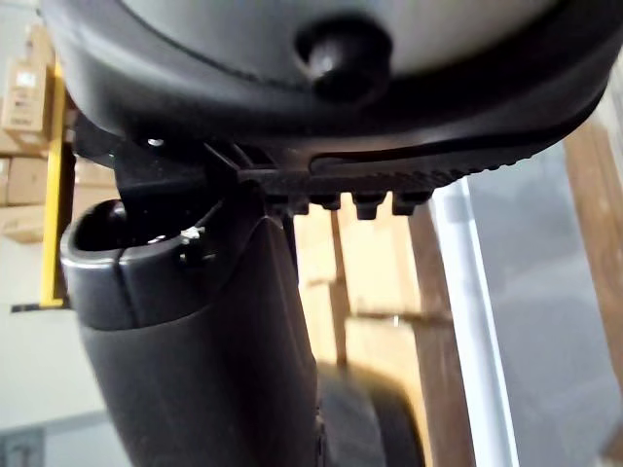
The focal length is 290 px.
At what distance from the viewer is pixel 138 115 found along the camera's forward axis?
52 mm

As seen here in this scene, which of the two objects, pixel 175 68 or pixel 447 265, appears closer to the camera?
pixel 175 68

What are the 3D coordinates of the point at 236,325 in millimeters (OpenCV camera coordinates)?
(-16, 17, 57)

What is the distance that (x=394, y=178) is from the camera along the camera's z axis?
69 millimetres

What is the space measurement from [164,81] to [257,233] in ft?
0.104

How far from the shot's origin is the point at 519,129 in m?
0.057

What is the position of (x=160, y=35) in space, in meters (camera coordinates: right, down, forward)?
(-0.024, -0.030, 0.044)

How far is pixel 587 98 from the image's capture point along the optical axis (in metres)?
0.053

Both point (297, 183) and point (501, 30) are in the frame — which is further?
point (297, 183)

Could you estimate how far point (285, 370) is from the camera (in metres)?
0.070

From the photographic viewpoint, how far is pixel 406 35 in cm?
4.3

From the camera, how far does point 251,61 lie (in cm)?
4.5

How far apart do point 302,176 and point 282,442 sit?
64mm

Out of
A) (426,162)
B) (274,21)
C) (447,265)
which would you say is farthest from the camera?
(447,265)

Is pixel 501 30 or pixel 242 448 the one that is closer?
pixel 501 30

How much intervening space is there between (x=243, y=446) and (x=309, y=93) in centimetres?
7.2

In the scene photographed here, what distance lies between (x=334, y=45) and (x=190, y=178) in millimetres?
34

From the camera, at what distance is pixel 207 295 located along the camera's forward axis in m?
0.052

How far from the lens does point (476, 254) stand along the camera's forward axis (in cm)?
24.1

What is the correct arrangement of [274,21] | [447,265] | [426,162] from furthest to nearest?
[447,265]
[426,162]
[274,21]

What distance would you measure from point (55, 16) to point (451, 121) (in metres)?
0.066

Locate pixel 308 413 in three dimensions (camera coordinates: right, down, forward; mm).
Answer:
(-3, 48, 81)
